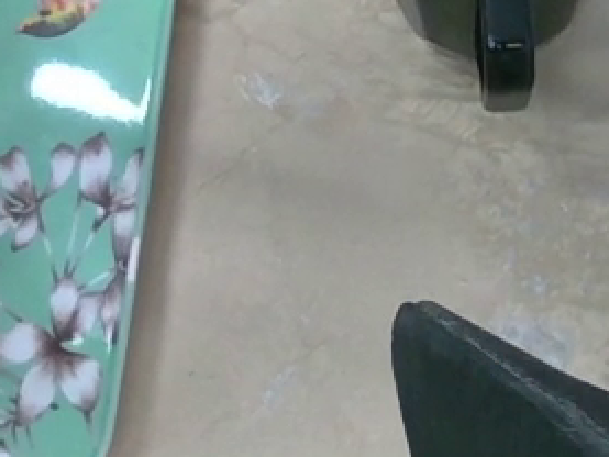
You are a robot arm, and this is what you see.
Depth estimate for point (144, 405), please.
Somewhere near 403 mm.
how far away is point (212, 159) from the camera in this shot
Its depth is about 432 mm.
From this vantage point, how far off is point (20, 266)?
Roughly 425 mm.
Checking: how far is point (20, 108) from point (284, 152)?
Looks like 132 mm.
